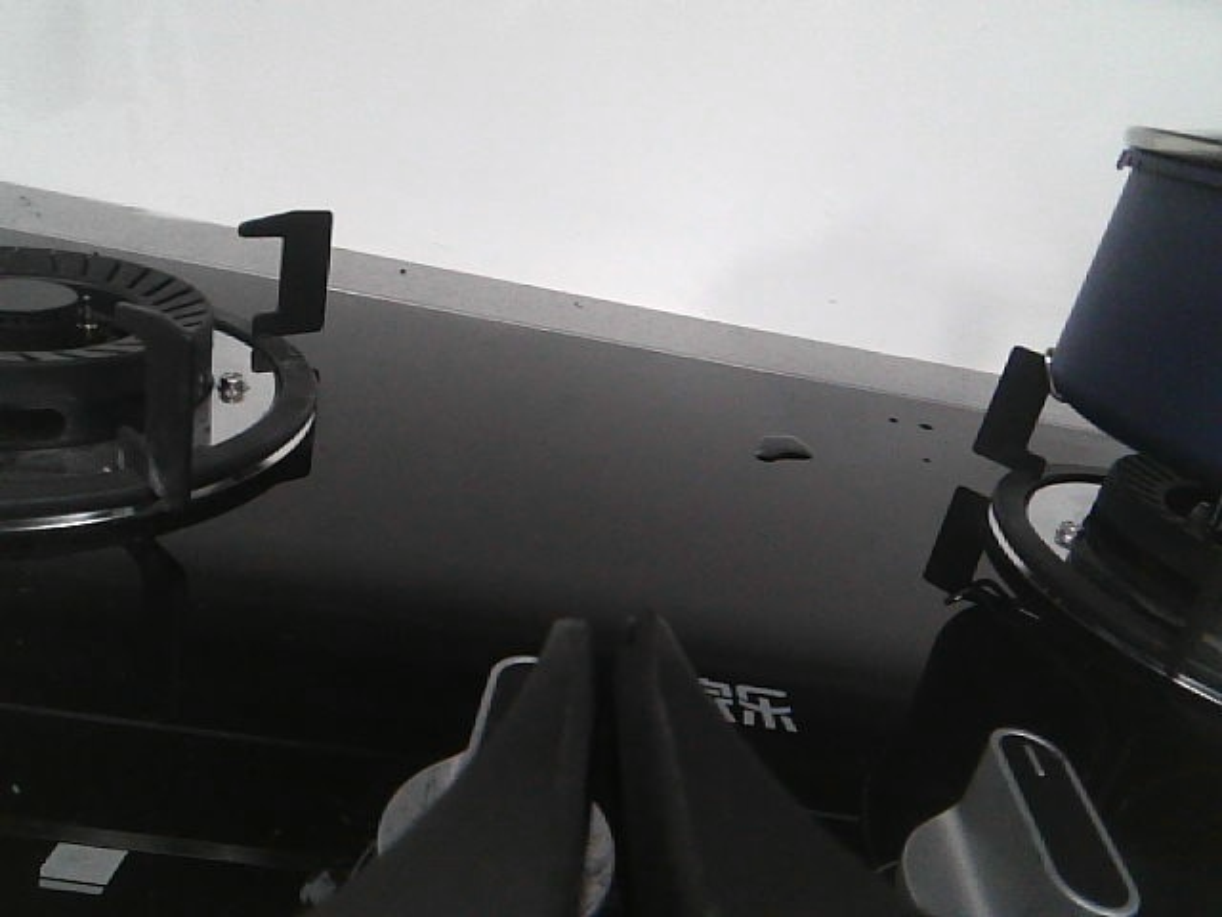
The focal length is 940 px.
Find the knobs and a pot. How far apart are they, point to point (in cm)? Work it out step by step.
Knobs: pixel (1020, 839), depth: about 16.0 cm
Pot: pixel (1152, 289), depth: about 30.7 cm
Difference across the image: about 15.5 cm
Depth difference = 30.7 - 16.0 = 14.7 cm
Straight-line distance = sqrt(difference across the image^2 + depth difference^2) = sqrt(15.5^2 + 14.7^2) = 21.4 cm
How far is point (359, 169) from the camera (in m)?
0.53
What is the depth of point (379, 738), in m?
0.21
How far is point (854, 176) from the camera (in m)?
0.55
